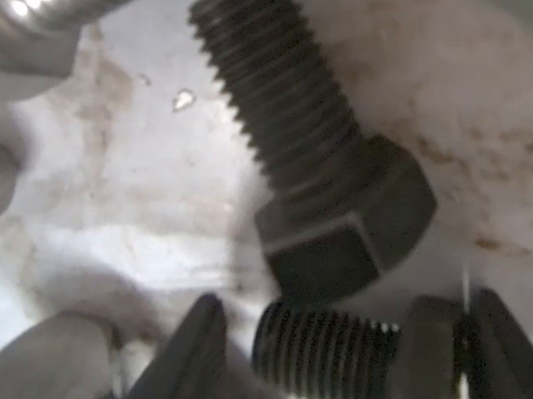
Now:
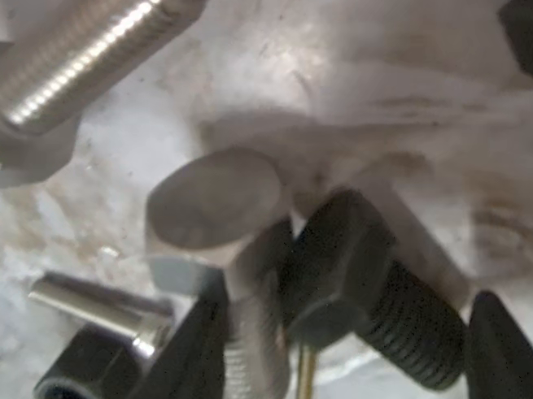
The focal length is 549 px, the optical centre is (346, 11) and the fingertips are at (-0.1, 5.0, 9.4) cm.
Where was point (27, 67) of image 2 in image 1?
out of view
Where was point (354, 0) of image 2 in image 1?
[155, 182]
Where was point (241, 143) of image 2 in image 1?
[70, 307]
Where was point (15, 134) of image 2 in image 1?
out of view
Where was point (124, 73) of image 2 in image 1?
out of view
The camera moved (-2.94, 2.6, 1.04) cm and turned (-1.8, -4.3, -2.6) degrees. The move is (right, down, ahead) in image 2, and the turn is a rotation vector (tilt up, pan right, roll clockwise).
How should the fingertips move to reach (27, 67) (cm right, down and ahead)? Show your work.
In image 1: out of view, so can't triangulate
Estimated depth ≈ 9.3 cm
Right of the camera = (x − centre x) × depth / focal length = (27 − 346) × 9.3 / 549 = -5.4 cm
Down from the camera = (y − centre y) × depth / focal length = (67 − 11) × 9.3 / 549 = 0.9 cm
From the fingertips = (right, down, depth) − fingertips = (-5.4, 0.9, 9.3) − (-0.1, 5.0, 9.4) = (-5.3, -4.1, -0.1) cm
Between the fingers? no
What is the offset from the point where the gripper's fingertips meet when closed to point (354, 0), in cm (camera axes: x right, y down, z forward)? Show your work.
In image 1: (155, 182)
Lens distortion: small
Without the rotation = (155, 182) rotated by (1.8, 4.3, 2.6) degrees = (195, 152)
Disparity in x = 195 − 354 = -159 px
Pixels from centre = 195 − 346 = -151 px
Depth = (focal length × move right − pixels from centre × move ahead) / disparity = (549 × (-2.94) − (-151) × 1.04) / (-159) = (-1614.06 − (-157.04)) / (-159) = -1457.02 / (-159) = 9.2 cm
Right of the camera = (x − centre x) × depth / focal length = (354 − 346) × 9.2 / 549 = 0.1 cm
Down from the camera = (y − centre y) × depth / focal length = (0 − 11) × 9.2 / 549 = -0.2 cm
From the fingertips = (right, down, depth) − fingertips = (0.1, -0.2, 9.2) − (-0.1, 5.0, 9.4) = (0.2, -5.2, -0.2) cm
Between the fingers? no
